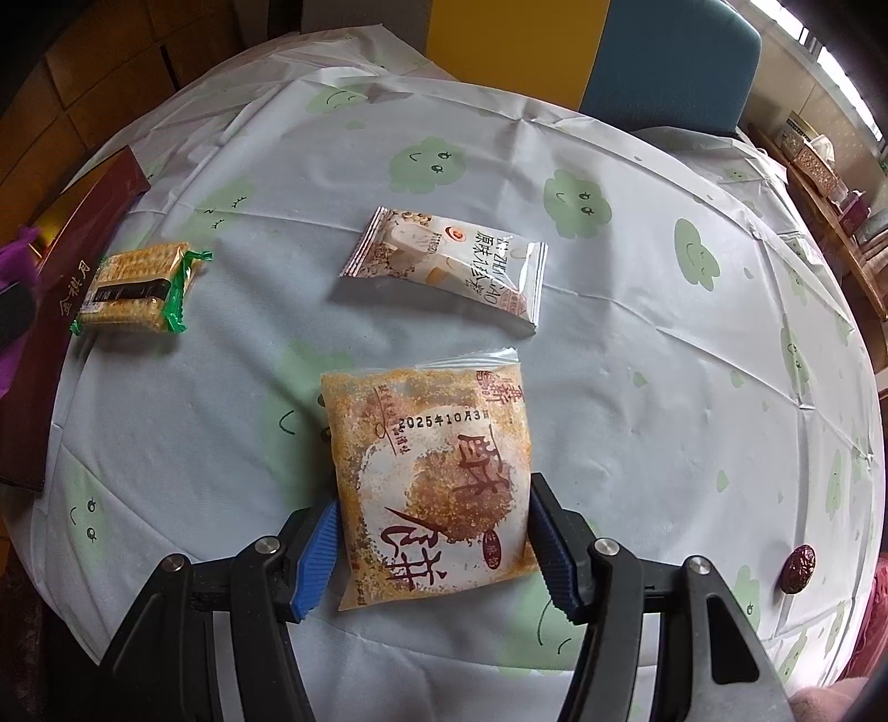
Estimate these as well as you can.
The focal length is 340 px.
**Question:** Measured side to side, is the orange crumb-cake packet at (428, 478) larger than 3 centimetres? (yes/no)
**Answer:** Yes.

**Question:** distance from the orange crumb-cake packet at (428, 478) to the white biscuit packet at (444, 267)? Roughly is fine. Write numbers in words.
**Answer:** Nine centimetres.

